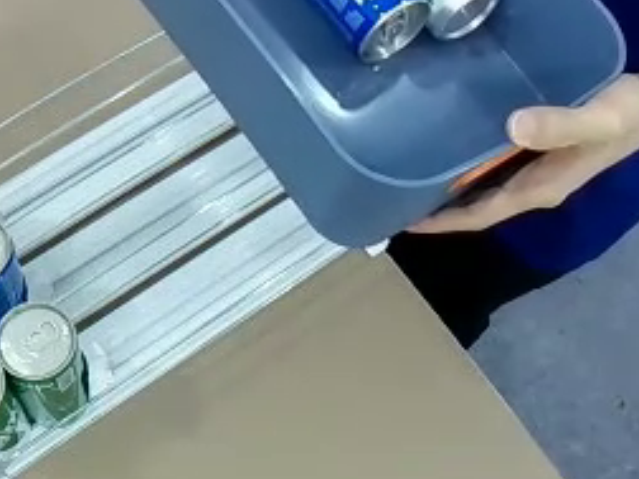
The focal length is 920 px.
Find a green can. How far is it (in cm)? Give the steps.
Pixel: (34, 340)
Edge pixels: (11, 378), (77, 345)
Apparent span = sqrt((77 - 11)^2 + (378 - 345)^2) = 74 px
Physical span: about 4.6 cm
Distance = focal length * physical span / apparent span = 920 * 4.6 / 74 = 57.2 cm
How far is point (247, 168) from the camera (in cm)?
77.0
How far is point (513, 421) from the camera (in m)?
0.71
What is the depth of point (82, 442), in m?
0.69
